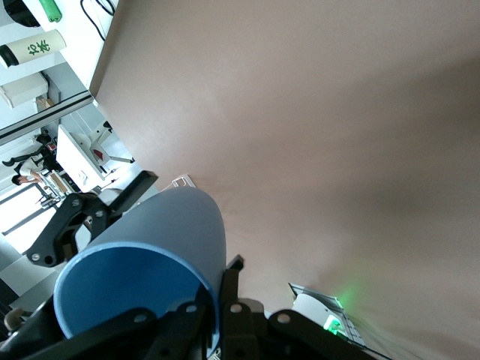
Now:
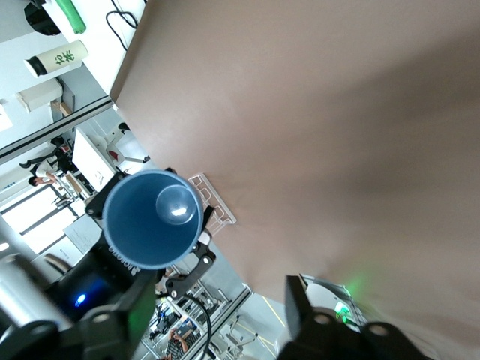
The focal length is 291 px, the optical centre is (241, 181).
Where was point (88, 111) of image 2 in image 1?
[69, 105]
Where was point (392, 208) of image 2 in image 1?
[391, 217]
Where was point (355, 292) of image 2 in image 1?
[347, 304]
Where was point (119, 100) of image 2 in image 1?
[99, 96]
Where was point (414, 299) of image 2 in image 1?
[411, 315]
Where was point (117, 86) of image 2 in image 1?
[96, 80]
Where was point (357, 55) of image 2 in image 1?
[357, 42]
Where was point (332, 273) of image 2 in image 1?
[323, 283]
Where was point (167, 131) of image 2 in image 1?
[150, 129]
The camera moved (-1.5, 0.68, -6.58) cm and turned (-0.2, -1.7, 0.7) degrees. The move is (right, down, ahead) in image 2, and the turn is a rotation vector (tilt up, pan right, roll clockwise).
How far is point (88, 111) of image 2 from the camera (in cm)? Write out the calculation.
In image 1: (69, 105)
Lens distortion: small
Corrected for the turn = (69, 105) rotated by (0.2, 1.7, -0.7) degrees = (79, 107)
Shift in x = 79 - 88 = -9 px, too small to triangulate
Depth ≈ 131.3 cm
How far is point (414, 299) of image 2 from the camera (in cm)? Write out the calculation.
In image 1: (411, 315)
Lens distortion: small
Corrected for the turn = (411, 315) rotated by (0.2, 1.7, -0.7) degrees = (424, 314)
Shift in y = 314 - 299 = 15 px
Pixels from centre = 314 - 181 = 133 px
Depth = (focal length × move down - pixels from centre × move ahead) / shift = (291 × 0.68 - 133 × (-6.58)) / 15 = (197.88 - (-875.14)) / 15 = 1073.02 / 15 = 71.5 cm
